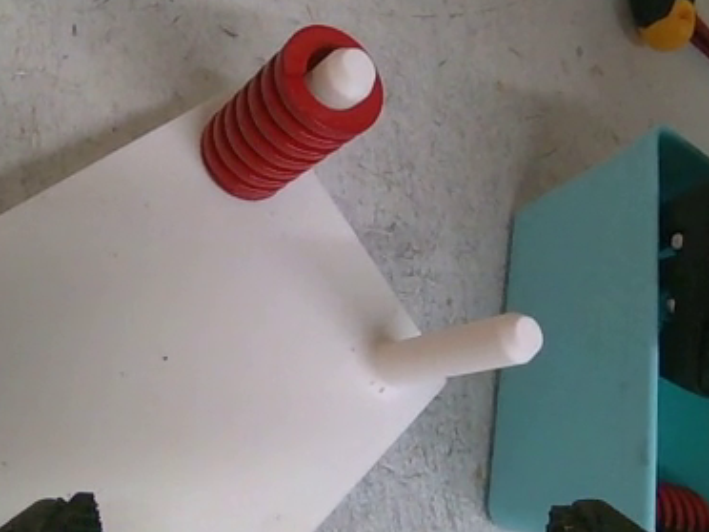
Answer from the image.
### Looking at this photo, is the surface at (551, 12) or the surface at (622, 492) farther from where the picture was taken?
the surface at (551, 12)

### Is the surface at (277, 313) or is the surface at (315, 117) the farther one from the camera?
the surface at (277, 313)

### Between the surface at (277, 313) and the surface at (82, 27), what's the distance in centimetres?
about 10.5cm

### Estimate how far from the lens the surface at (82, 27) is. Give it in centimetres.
about 22.3cm

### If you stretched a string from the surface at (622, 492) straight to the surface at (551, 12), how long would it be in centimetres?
about 24.5cm

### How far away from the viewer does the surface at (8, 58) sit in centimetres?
about 20.7cm

